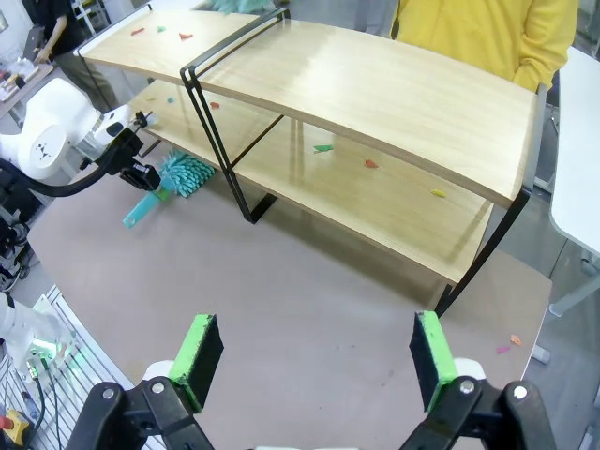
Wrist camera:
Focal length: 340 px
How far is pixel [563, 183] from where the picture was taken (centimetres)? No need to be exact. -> Roughly 60 cm
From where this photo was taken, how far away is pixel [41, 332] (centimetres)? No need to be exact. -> Roughly 62 cm
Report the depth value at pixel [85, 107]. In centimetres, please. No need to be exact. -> Roughly 45 cm
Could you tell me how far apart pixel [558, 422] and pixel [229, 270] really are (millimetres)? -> Roughly 1371 mm
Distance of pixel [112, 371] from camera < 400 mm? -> No
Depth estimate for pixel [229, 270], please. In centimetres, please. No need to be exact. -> Roughly 59 cm
